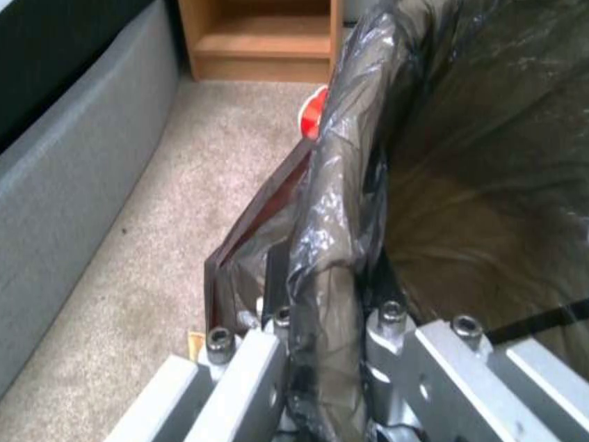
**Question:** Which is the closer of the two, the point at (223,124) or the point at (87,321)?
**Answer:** Of the point at (223,124) and the point at (87,321), the shallower in depth is the point at (87,321).

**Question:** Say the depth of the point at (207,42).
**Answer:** Relative to the camera, the point at (207,42) sits at a depth of 971 mm.

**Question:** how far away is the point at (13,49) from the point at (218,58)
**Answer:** Measured point to point, the point at (218,58) and the point at (13,49) are 555 mm apart.

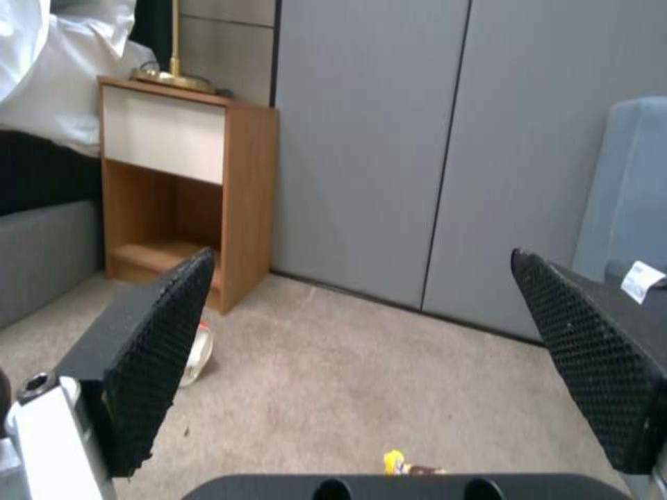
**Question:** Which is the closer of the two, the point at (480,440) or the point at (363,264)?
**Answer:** Of the point at (480,440) and the point at (363,264), the shallower in depth is the point at (480,440).

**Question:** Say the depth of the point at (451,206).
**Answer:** Relative to the camera, the point at (451,206) sits at a depth of 1073 mm.

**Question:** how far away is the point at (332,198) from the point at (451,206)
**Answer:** Measured point to point, the point at (451,206) and the point at (332,198) are 395 mm apart.

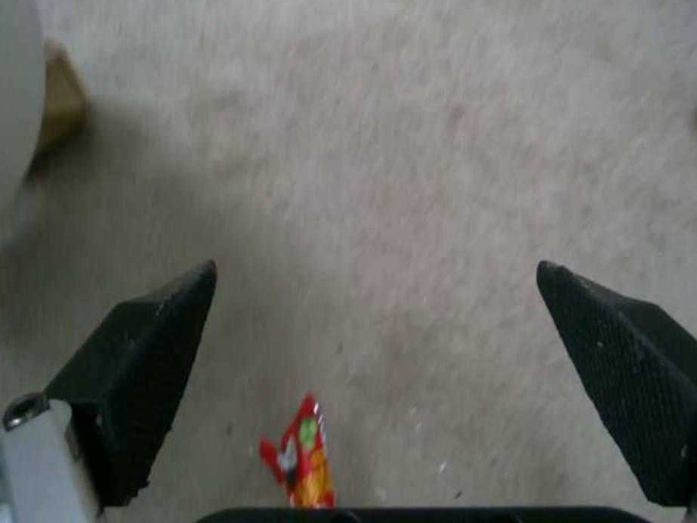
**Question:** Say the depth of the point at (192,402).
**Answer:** Relative to the camera, the point at (192,402) sits at a depth of 238 mm.

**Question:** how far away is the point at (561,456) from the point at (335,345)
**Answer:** Measured point to point, the point at (335,345) and the point at (561,456) are 147 mm apart.

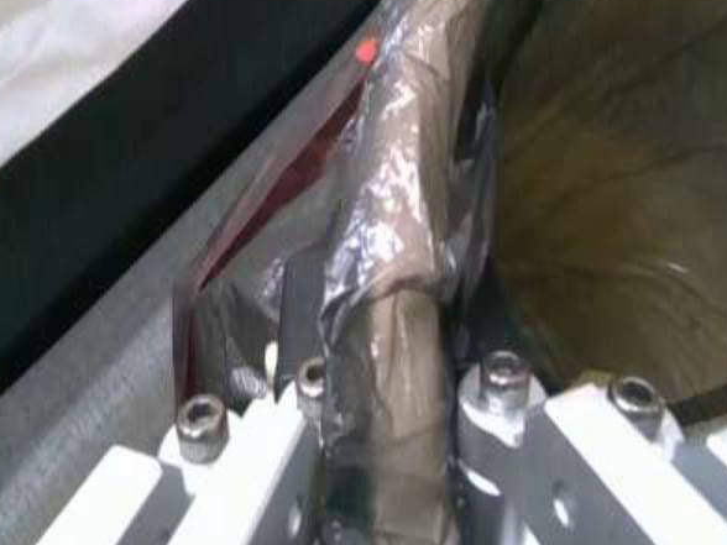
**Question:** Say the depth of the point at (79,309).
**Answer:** Relative to the camera, the point at (79,309) sits at a depth of 308 mm.

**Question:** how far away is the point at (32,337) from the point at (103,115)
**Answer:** Measured point to point, the point at (103,115) and the point at (32,337) are 89 mm apart.

